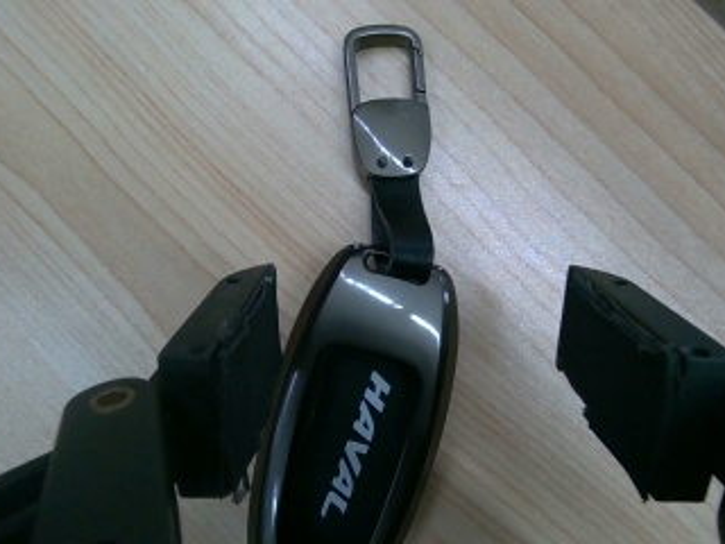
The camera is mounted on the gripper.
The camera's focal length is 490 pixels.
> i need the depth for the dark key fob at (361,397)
11.4 cm
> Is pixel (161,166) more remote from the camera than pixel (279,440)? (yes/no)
yes
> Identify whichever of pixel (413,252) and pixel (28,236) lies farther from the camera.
pixel (28,236)
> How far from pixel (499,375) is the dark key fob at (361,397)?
4.1 cm
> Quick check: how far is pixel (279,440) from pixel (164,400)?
5.4 cm
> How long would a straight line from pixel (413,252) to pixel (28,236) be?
10.6 cm
